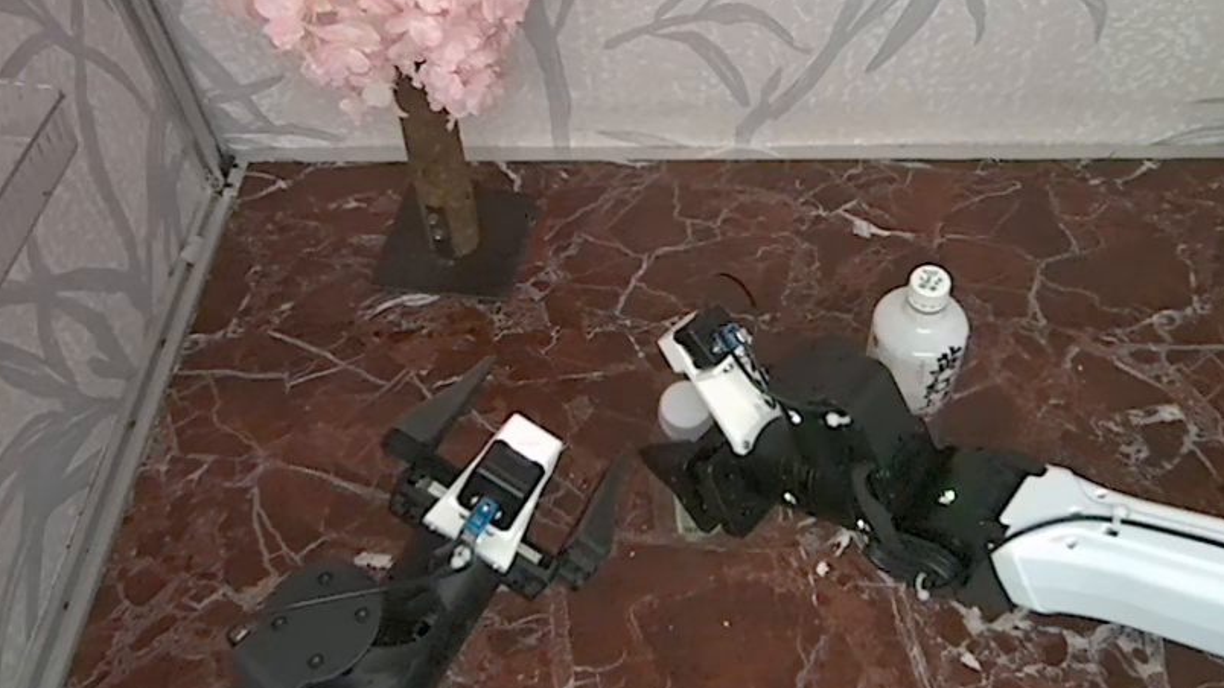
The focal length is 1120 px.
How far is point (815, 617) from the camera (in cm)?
90.6
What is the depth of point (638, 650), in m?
0.888
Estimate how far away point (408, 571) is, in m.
0.600
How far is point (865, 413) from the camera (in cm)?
61.0
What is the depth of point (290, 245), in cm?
116.0
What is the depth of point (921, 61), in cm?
118.8
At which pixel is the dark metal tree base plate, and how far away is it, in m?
(411, 261), 1.135 m
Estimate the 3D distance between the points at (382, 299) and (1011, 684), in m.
0.672
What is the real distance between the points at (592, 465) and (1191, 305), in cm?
60.6
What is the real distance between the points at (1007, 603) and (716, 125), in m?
0.744
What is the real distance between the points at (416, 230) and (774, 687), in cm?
55.5
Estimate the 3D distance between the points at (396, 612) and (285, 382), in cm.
56.8
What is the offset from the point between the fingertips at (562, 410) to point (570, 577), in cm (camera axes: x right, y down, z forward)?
0.8, 9.3, -3.0
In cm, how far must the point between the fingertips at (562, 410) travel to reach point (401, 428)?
10.3
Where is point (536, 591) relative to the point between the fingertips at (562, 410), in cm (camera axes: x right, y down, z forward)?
-0.8, 9.4, -5.4
